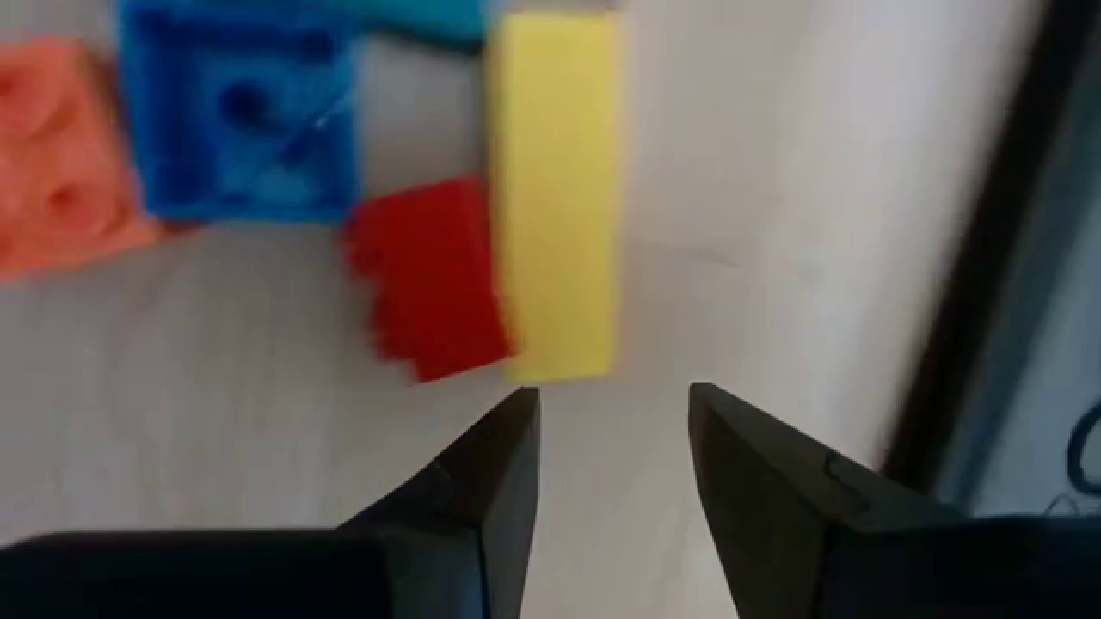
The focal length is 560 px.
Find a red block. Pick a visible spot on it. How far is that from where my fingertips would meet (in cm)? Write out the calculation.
Where the fingertips would meet: at (608, 407), depth ≈ 10.9 cm
Red block: at (432, 277), depth ≈ 9.3 cm
Ahead = object depth − fingertip depth = 9.3 − 10.9 = -1.6 cm
Right of the fingertips ≈ -3.1 cm
Down from the fingertips ≈ -2.4 cm
Straight-line distance = √(ahead² + right² + down²) = √((-1.6)² + (-3.1)² + (-2.4)²) = 4.2 cm
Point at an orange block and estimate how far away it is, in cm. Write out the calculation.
Pixel: (61, 157)
Edges: (87, 49), (87, 262)
Span in pixels = 262 − 49 = 213 px
Real span ≈ 3.2 cm
Depth = focal length × real span / span in pixels = 560 × 3.2 / 213 = 8.4 cm
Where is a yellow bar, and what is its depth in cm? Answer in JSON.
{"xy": [554, 191], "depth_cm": 10.7}
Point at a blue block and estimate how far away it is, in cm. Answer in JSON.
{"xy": [243, 110], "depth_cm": 8.7}
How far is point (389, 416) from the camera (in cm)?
12.4
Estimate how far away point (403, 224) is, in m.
0.089
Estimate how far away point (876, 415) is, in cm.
16.2
